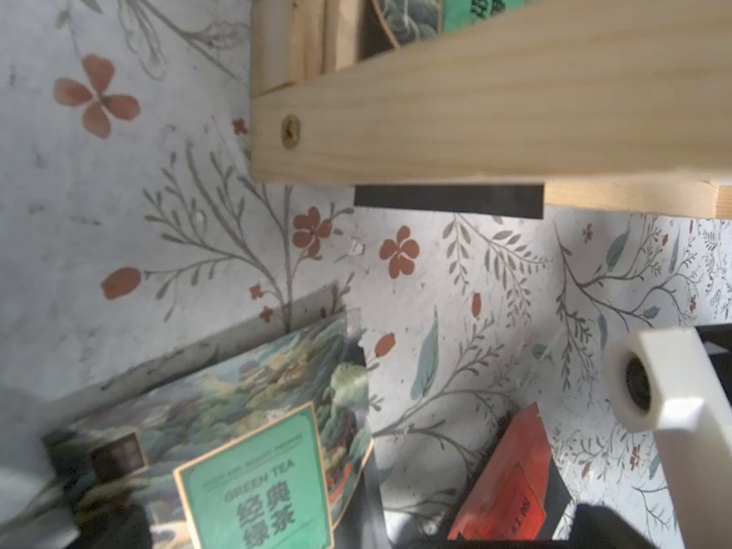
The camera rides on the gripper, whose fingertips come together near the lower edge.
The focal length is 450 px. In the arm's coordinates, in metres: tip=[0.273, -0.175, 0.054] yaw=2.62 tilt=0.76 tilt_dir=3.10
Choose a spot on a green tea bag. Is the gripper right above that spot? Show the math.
Green tea bag: pixel (261, 499)
Where the gripper would land: (264, 452)
Offset right in the picture ≈ -0.001 m
Offset up in the picture ≈ -0.014 m
Picture right, in the arm's axes = (cos(yaw), sin(yaw)) = (cos(2.62), sin(2.62)) = (-0.867, 0.498)
Picture up, in the arm's axes = (-sin(yaw), cos(yaw)) = (-0.498, -0.867)
Move = offset right × picture right + offset up × picture up = -0.001 × (-0.867, 0.498) + (-0.014) × (-0.498, -0.867) = (0.008, 0.012) m
Goal = tip + move = (0.273, -0.175) + (0.008, 0.012) = (0.281, -0.163) m
Length of the move = √(0.008² + 0.012²) = 0.014 m
Lined up (within 0.02 m)? 0.014 < 0.02, so yes
